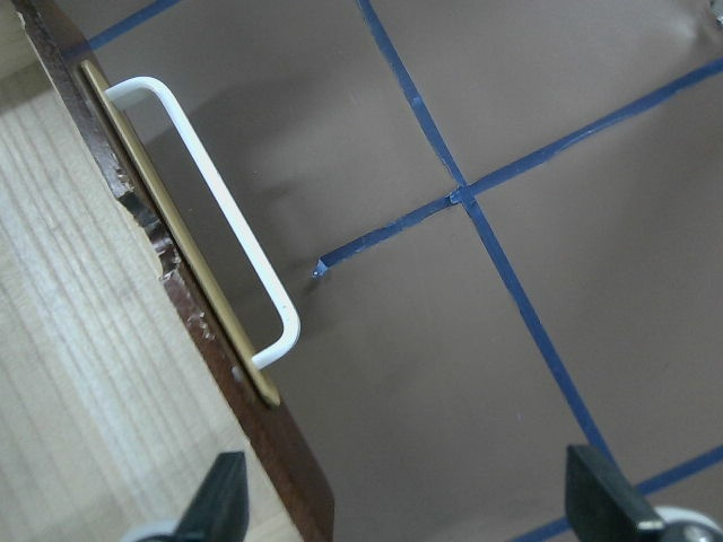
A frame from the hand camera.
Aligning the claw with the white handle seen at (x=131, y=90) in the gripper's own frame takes 13.7 cm to the left and 14.4 cm up.
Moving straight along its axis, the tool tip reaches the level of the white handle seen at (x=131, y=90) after 13.3 cm.
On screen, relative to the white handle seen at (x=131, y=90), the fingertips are lower.
